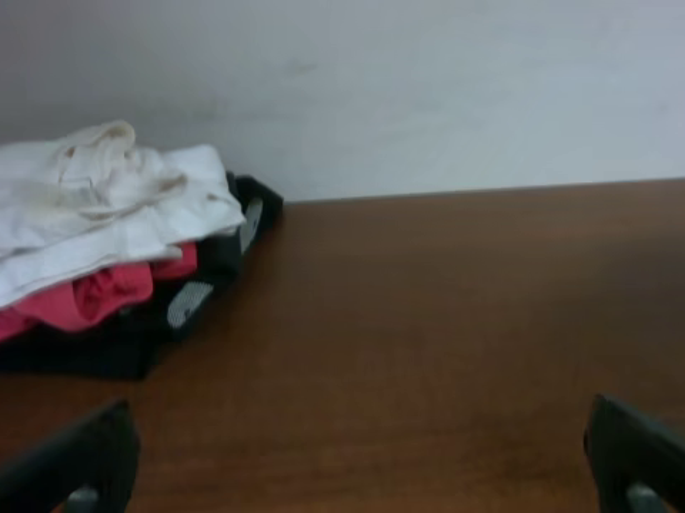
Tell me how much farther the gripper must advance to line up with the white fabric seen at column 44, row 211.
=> Approximately 0.24 metres.
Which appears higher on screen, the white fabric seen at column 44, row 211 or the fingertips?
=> The white fabric seen at column 44, row 211.
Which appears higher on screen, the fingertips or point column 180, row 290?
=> Point column 180, row 290.
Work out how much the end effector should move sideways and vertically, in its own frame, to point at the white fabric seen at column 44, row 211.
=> 0.23 metres to the left, then 0.04 metres down.
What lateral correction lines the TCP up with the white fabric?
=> 0.23 metres to the left.
